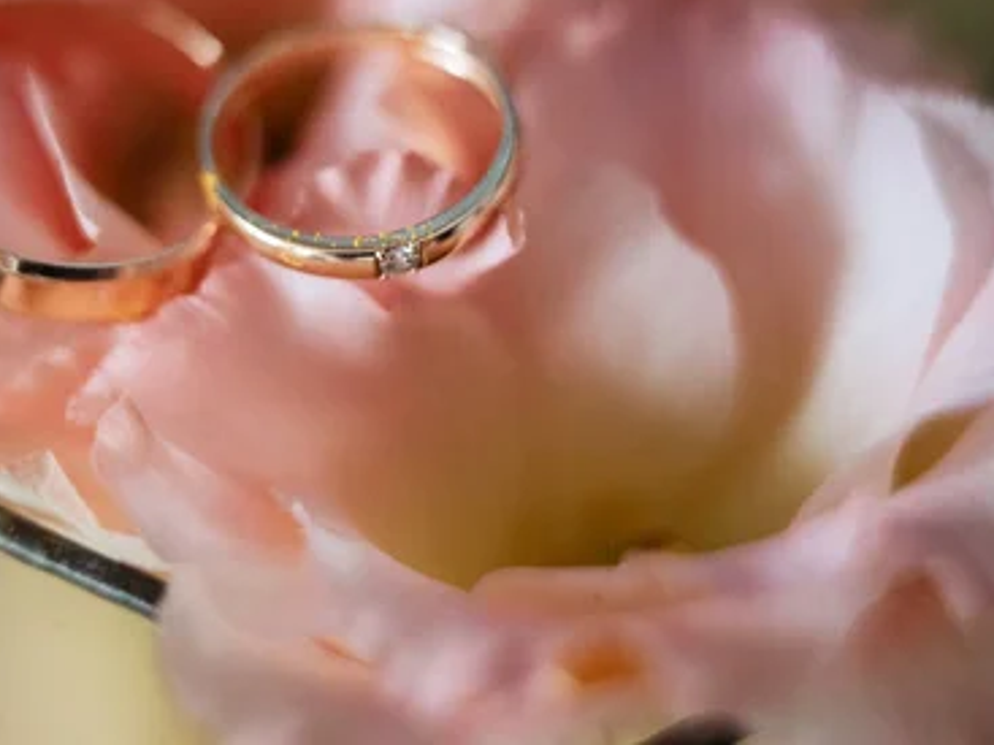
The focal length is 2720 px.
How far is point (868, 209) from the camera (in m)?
0.166
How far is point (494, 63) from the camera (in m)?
0.178
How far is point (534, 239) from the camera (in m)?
0.167
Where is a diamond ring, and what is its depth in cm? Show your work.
Position in the image: (353, 245)
Edges: (199, 147), (515, 155)
Apparent size = sqrt((515 - 199)**2 + (155 - 147)**2) = 316 px
Real size ~ 2.0 cm
Distance = focal length * real size / apparent size = 2720 * 2.0 / 316 = 17.2 cm
